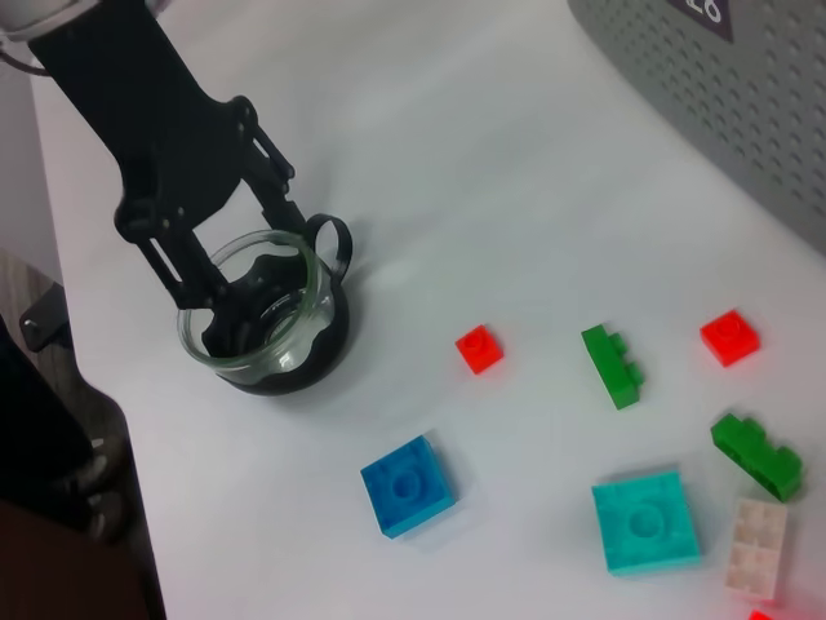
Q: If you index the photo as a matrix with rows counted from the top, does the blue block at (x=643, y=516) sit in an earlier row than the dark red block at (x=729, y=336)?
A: no
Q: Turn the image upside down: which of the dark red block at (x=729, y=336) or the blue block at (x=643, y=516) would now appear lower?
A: the dark red block
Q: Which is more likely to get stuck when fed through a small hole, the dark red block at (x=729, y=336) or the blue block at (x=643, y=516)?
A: the blue block
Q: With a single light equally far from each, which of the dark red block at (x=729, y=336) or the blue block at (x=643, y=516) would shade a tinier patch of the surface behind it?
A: the dark red block
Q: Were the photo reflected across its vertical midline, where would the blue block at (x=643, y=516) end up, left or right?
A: left
